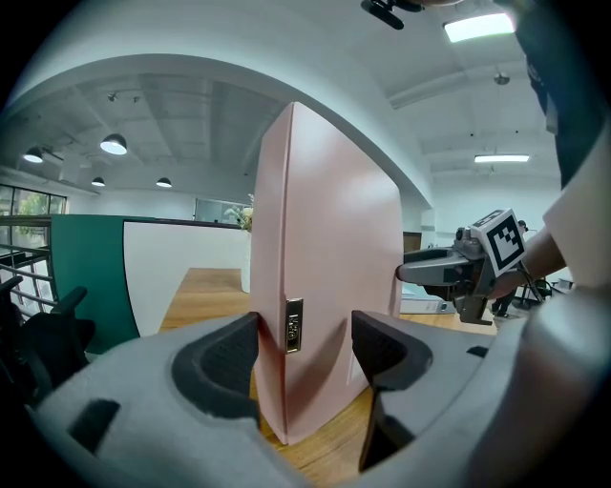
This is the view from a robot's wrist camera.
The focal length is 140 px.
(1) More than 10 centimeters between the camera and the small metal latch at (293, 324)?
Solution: No
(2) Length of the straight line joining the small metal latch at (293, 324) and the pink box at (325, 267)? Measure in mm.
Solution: I'd say 38 millimeters.
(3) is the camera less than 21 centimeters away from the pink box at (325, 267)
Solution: Yes
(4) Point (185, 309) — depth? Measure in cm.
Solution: The camera is 29.1 centimeters from point (185, 309).
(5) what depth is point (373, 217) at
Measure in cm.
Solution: Roughly 11.9 centimeters.
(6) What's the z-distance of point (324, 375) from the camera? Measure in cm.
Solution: Estimated at 8.1 centimeters.
